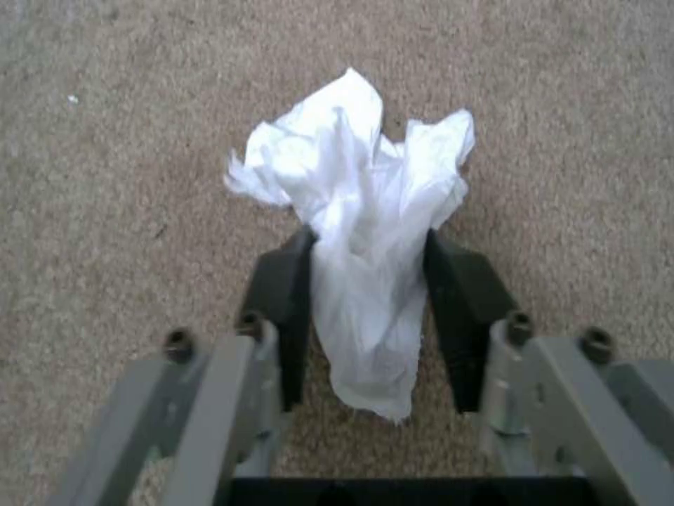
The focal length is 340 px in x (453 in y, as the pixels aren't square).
1. Distance from camera: which is greater, the spot at pixel [43, 346] or the spot at pixel [666, 191]?
The spot at pixel [666, 191]
2. Guess how far the spot at pixel [155, 147] is from the lens.
0.128 m
3. The crumpled white tissue at [357, 176] is how far from the spot at pixel [131, 303]?
0.084 m
4. What's the camera depth reading for the crumpled white tissue at [357, 176]?
0.120 m
